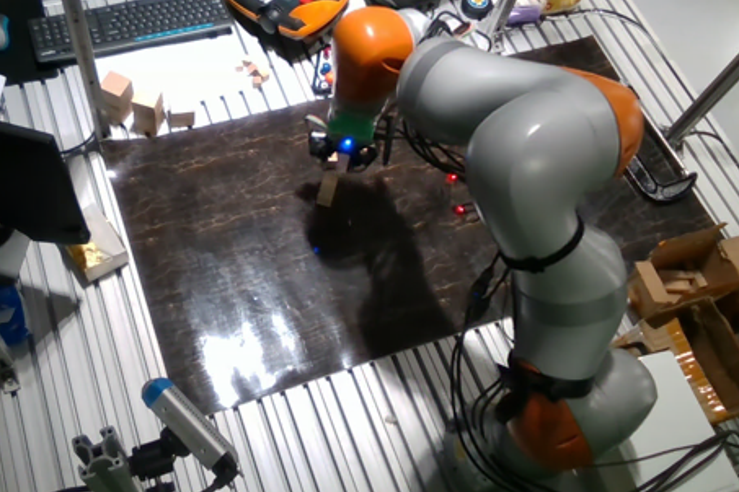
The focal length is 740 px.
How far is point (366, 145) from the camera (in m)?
1.399
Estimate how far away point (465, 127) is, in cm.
95.7
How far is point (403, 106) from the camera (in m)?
1.019
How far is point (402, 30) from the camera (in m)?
1.110
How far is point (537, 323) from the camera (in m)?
0.926
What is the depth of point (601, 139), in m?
0.808
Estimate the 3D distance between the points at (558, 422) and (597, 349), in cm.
10.7
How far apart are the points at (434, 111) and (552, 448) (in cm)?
45.9
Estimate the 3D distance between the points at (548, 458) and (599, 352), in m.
0.156
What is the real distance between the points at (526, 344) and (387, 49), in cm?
46.7
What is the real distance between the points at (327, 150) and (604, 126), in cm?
68.1
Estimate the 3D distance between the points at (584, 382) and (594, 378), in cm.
1.6
